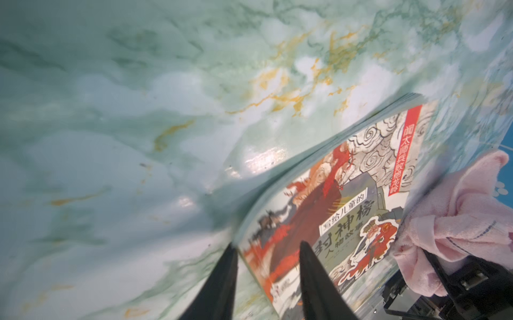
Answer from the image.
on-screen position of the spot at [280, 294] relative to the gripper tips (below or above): below
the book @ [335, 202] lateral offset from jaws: 5.0cm right
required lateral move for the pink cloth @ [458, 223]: right
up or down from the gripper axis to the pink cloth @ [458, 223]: down
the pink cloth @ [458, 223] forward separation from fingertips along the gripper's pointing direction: 8.3cm
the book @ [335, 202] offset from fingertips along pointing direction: 3.6cm
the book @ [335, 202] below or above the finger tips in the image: above
